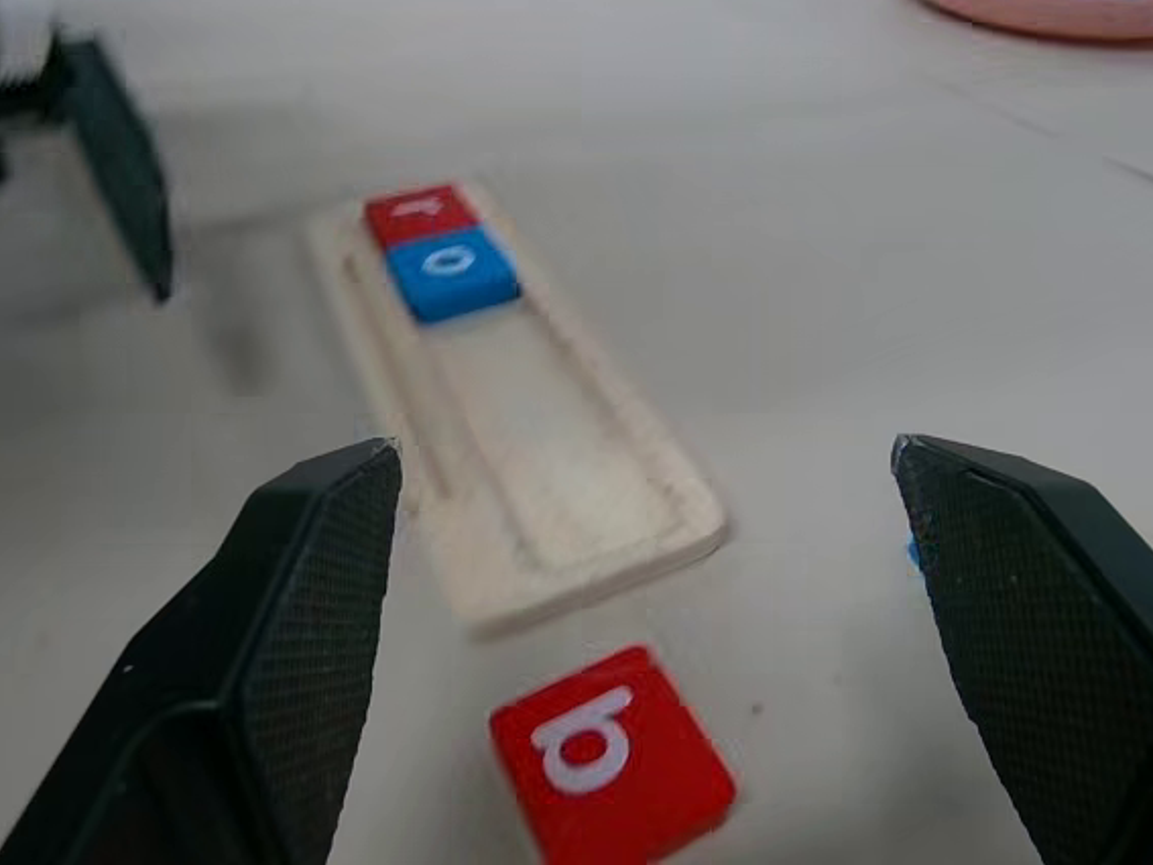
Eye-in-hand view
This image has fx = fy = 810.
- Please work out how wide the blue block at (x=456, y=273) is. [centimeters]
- 3.2 cm
